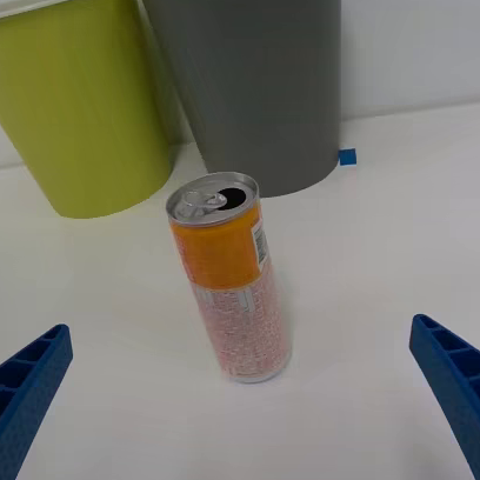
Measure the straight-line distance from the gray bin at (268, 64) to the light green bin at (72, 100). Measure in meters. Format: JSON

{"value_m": 0.195}

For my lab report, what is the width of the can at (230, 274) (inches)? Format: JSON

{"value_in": 1.9}

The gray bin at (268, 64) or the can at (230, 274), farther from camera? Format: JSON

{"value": "gray bin"}

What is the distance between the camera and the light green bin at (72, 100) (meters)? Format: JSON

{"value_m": 0.452}

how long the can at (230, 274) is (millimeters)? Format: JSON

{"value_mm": 137}

